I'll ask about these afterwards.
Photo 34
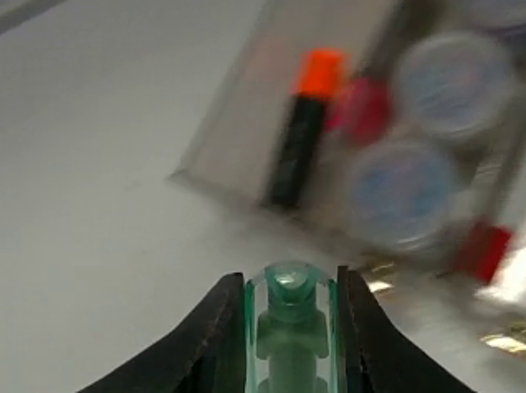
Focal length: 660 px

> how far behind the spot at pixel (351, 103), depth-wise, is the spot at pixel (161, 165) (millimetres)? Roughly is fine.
61
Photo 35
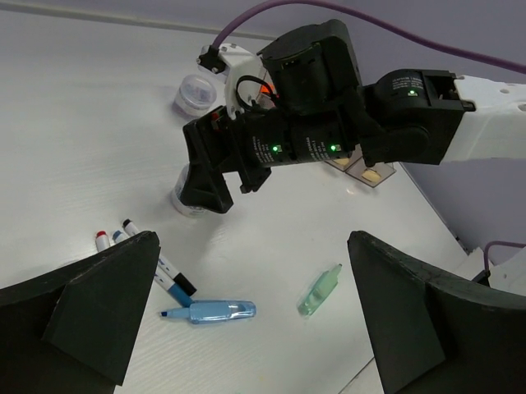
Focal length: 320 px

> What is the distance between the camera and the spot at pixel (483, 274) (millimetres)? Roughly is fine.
523
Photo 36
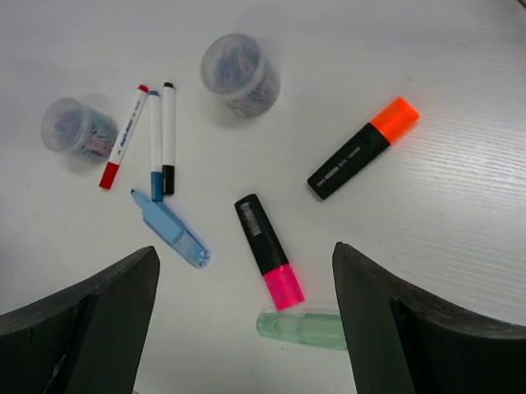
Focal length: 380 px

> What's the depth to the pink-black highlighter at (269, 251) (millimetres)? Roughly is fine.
328
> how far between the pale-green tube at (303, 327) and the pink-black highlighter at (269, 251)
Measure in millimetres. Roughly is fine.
69
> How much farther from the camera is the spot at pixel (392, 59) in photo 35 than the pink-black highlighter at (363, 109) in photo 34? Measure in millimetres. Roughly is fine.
443
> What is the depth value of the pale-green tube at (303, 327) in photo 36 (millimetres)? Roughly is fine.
315
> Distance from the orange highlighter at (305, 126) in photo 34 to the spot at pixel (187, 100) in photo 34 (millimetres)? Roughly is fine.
102
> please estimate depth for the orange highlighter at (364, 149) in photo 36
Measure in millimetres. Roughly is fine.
318
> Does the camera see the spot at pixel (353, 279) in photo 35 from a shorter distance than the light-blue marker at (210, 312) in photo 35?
nope
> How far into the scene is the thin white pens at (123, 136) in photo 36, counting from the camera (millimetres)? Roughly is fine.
420
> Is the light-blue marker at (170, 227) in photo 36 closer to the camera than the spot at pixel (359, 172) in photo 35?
yep
